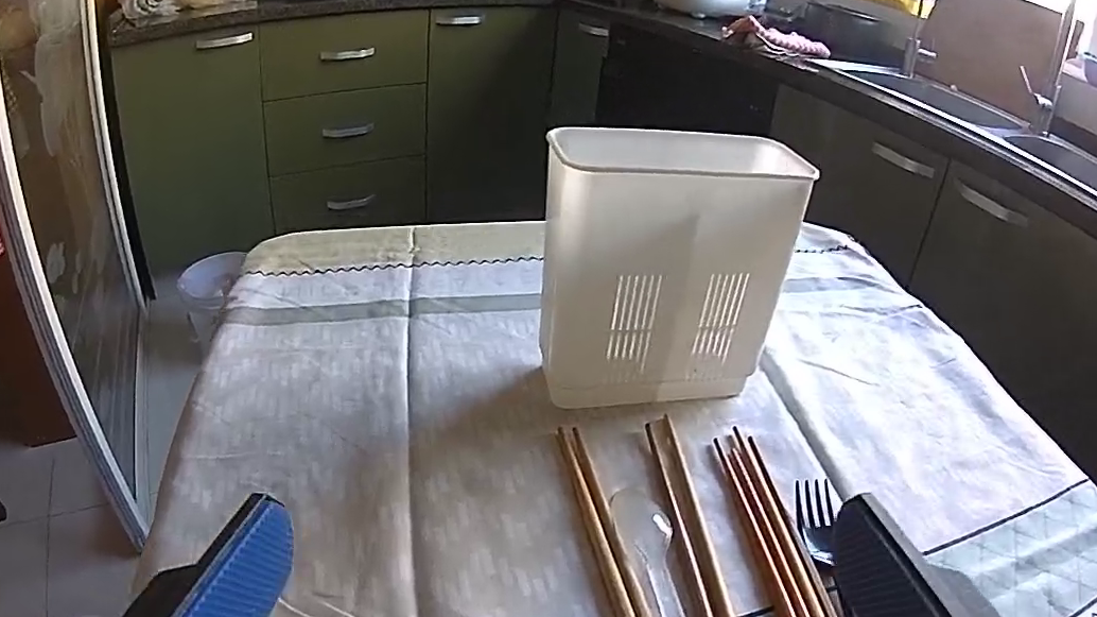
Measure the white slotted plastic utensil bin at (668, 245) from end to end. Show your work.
Real size ≈ 16.3 cm
Endpoints: (673, 399), (683, 133)
Size in the image = √((683 - 673)² + (399 - 133)²) = 266 px
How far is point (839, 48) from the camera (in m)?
1.436
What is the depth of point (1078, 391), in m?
0.743
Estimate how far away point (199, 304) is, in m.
1.388
